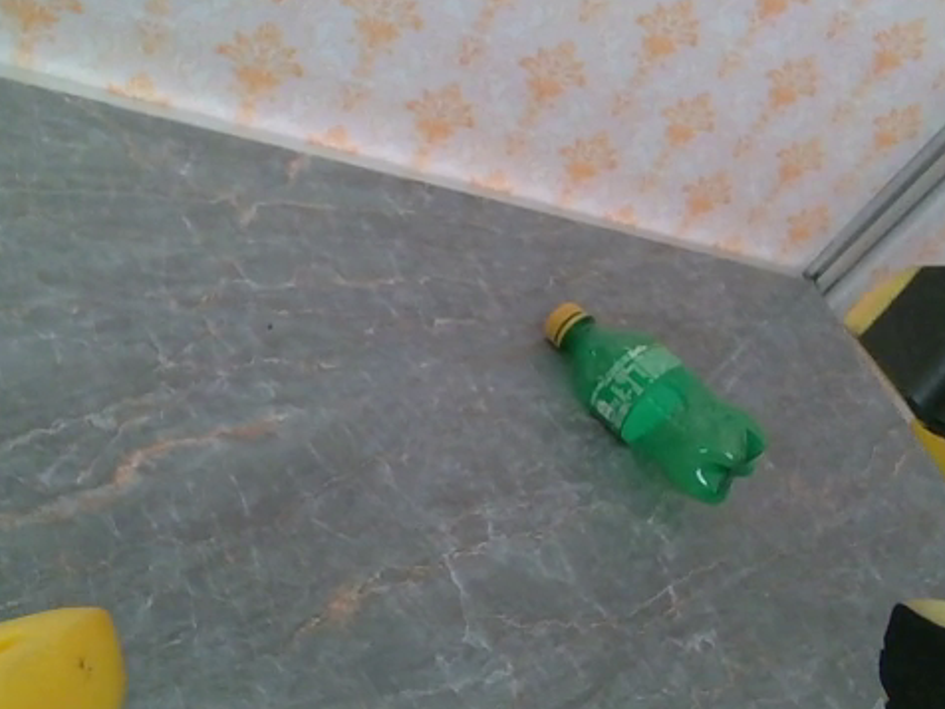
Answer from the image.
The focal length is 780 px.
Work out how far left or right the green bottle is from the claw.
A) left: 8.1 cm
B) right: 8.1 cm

B

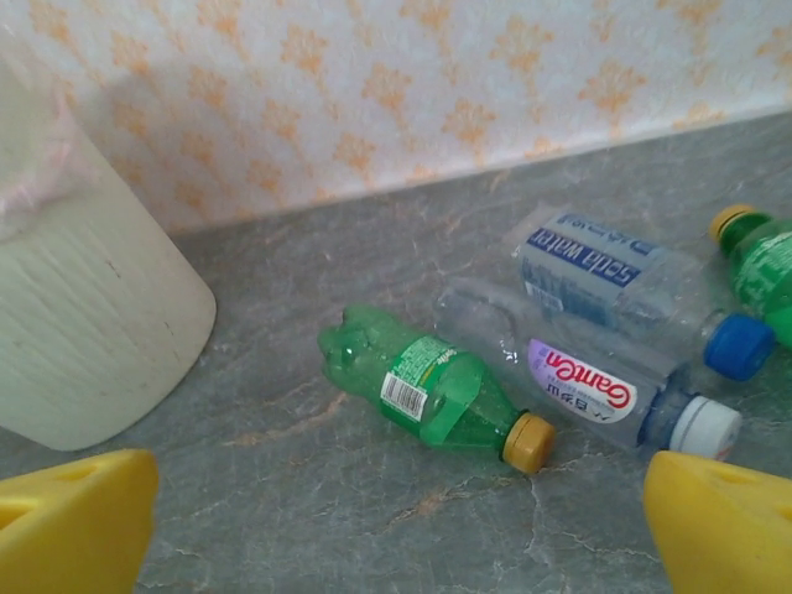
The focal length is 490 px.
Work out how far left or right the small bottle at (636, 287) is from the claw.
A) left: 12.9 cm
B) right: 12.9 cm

B

